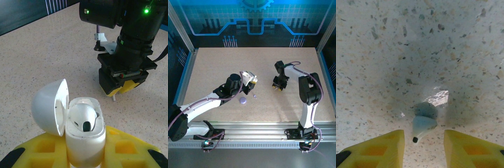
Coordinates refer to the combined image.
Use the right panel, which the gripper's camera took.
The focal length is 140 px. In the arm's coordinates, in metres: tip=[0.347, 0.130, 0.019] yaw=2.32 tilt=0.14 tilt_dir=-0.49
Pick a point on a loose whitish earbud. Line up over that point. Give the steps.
Loose whitish earbud: pixel (423, 125)
Spot straight below the gripper: (423, 136)
Gap right in the image ≈ 0.000 m
Gap up in the image ≈ 0.010 m
Image right, in the arm's axes = (cos(yaw), sin(yaw)) = (cos(2.32), sin(2.32)) = (-0.681, 0.732)
Image up, in the arm's axes = (-sin(yaw), cos(yaw)) = (-0.732, -0.681)
Move = gap right · image right + gap up · image up = 0.000 · (-0.681, 0.732) + 0.010 · (-0.732, -0.681) = (-0.007, -0.007) m
New position = tip + move = (0.347, 0.130) + (-0.007, -0.007) = (0.340, 0.123) m
Length of the move = √((-0.007)² + (-0.007)²) = 0.010 m
Lined up before moving (within 0.02 m)? 0.010 < 0.02, so yes
